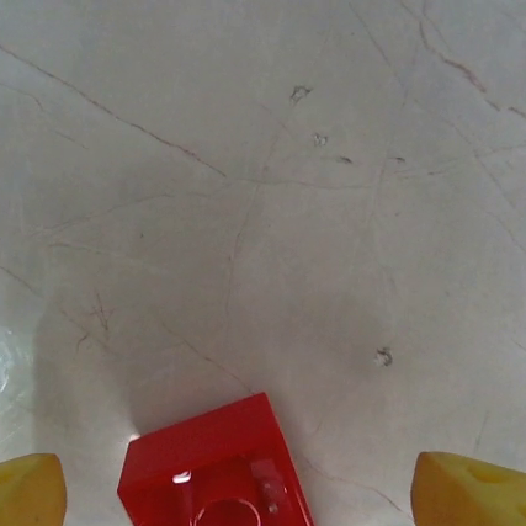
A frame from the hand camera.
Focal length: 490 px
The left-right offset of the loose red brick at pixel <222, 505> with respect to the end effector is 3 millimeters to the left.
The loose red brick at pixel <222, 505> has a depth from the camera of 89 millimeters.
